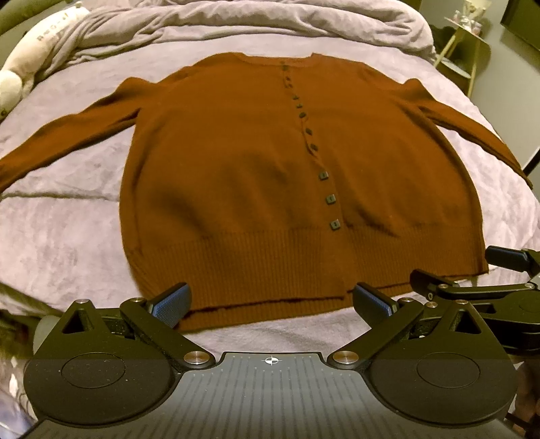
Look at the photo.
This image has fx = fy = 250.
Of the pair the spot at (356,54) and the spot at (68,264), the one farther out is the spot at (356,54).
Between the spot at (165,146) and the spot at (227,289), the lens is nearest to the spot at (227,289).
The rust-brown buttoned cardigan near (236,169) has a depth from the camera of 260 mm.
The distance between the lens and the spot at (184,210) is 241 mm.
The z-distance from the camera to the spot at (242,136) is 289 mm.
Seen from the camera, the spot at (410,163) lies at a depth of 294 mm.
